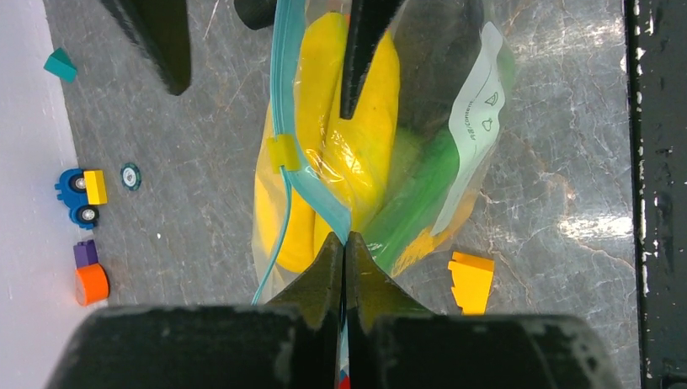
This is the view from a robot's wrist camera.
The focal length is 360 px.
- What's the distance to point x=167, y=151 from the camera position? Tell me briefly.
- Maybe 48.5 centimetres.
- Would you say point x=287, y=197 or point x=108, y=299 is farther from the camera? Answer in a sentence.
- Point x=108, y=299 sits farther back.
- How far would I have to move to get from point x=315, y=287 to point x=236, y=34 in a straight line? Tell me briefly.
- Around 40.1 centimetres, point to point.
- Could you figure out which of point x=315, y=287 and point x=487, y=352 is farther away? Answer in a sentence.
- Point x=315, y=287 is further.
